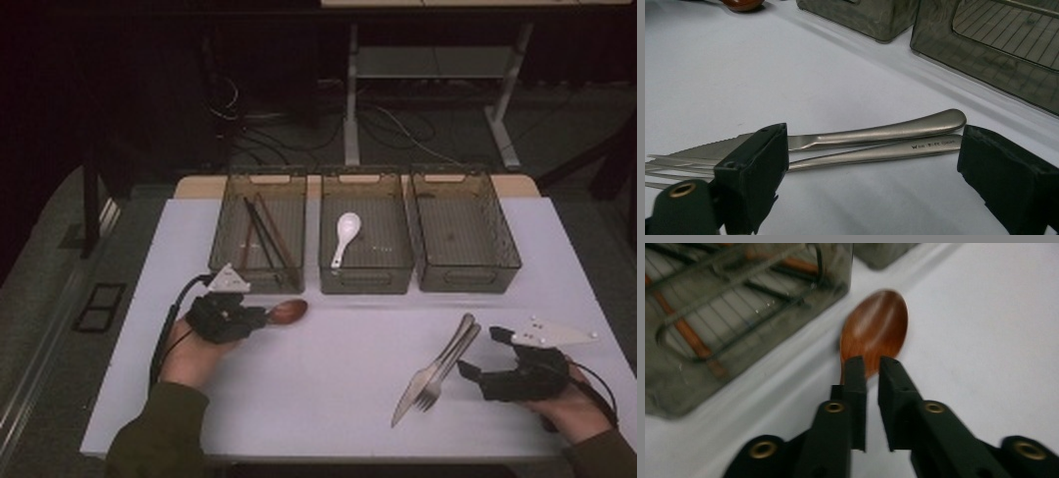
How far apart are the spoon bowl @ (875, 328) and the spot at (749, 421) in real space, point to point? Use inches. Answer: 3.9 in.
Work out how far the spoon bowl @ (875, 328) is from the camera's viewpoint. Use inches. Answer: 5.7 in.
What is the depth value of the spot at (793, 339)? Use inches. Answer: 6.0 in.
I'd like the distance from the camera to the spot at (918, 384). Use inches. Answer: 5.5 in.
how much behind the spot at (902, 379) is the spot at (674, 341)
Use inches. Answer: 2.2 in.
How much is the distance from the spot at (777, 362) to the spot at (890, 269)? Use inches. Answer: 4.9 in.
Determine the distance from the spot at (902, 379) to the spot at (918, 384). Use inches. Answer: 2.5 in.
